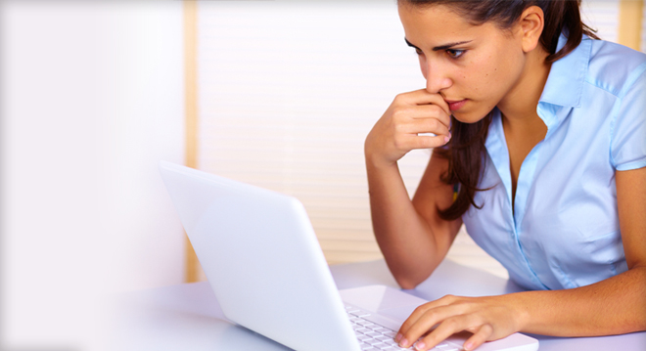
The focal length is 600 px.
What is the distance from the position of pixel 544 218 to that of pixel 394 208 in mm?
301

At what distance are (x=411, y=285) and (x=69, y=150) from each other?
2.93 ft

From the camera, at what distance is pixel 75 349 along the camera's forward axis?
497 millimetres

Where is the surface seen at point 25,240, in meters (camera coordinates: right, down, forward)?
(-0.22, 0.05, 0.45)

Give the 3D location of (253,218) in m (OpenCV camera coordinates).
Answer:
(-0.08, 0.05, 0.69)

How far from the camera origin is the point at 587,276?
1.16 meters

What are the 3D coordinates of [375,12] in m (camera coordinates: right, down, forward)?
(0.23, -0.72, 2.63)

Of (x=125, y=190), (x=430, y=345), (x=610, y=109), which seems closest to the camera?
(x=430, y=345)

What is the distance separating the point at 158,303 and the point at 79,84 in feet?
1.94

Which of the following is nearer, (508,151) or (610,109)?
(610,109)

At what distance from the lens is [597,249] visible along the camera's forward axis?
1104mm

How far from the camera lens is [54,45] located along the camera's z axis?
534mm

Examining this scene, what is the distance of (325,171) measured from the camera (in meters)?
2.73

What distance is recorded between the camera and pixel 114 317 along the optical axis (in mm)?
961

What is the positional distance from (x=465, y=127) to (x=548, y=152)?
0.22 meters

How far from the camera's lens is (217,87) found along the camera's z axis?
2.65 meters

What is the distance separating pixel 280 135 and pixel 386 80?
0.53m

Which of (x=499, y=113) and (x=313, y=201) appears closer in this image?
(x=499, y=113)

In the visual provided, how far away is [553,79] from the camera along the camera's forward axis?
3.64 feet

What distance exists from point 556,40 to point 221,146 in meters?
1.80

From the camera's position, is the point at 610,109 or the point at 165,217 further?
the point at 165,217

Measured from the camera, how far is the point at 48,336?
1.56 feet

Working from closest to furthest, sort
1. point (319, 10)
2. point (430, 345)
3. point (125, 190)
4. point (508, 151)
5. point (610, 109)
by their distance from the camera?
1. point (430, 345)
2. point (610, 109)
3. point (508, 151)
4. point (125, 190)
5. point (319, 10)
